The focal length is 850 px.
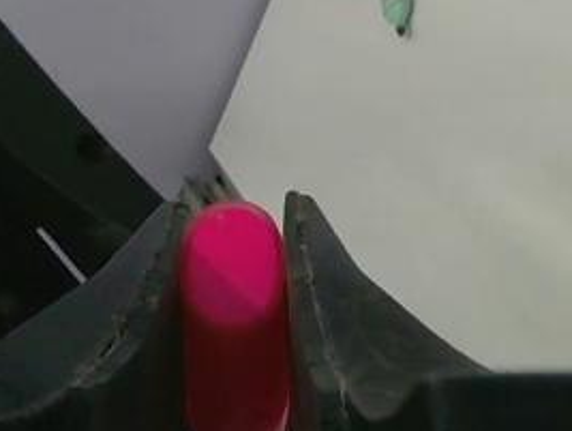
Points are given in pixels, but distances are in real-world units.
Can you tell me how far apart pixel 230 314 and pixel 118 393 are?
0.046 metres

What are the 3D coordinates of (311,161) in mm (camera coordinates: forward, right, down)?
(650, 19, -42)

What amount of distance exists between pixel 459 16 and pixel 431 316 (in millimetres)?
185

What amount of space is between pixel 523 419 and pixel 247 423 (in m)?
0.099

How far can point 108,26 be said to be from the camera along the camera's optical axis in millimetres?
761

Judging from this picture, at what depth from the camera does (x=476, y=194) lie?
1.567ft

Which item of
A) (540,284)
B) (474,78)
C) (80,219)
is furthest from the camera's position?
(474,78)

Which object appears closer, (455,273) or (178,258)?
(178,258)

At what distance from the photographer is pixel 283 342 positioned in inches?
4.84

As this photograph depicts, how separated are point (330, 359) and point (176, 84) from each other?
0.754 metres

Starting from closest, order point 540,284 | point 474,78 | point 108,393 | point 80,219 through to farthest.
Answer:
point 108,393 < point 80,219 < point 540,284 < point 474,78

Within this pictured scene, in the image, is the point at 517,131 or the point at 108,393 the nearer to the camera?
the point at 108,393

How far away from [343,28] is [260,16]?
7.16 inches

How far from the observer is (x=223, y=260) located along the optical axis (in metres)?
0.121

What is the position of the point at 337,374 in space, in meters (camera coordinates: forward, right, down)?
(0.075, 0.004, 0.013)

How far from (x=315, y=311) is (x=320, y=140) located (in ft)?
1.818

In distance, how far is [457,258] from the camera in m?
0.482

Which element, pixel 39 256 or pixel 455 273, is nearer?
pixel 39 256

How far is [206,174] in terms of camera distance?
2.839 ft

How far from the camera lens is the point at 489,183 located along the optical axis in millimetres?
470

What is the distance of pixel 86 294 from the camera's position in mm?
99

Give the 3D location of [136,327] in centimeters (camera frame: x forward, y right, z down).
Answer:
(9.0, -1.6, 1.1)

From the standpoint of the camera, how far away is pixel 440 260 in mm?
494
